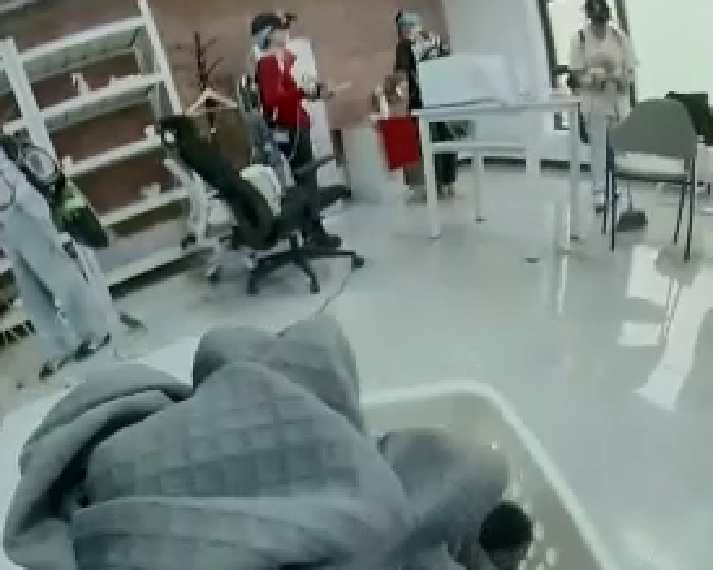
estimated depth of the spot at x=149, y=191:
3.10 metres
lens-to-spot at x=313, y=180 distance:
2.09 metres
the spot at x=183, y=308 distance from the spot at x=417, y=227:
1.78 metres
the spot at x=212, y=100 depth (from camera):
3.11 metres
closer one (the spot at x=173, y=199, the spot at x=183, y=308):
the spot at x=183, y=308
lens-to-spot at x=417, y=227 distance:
3.11 metres
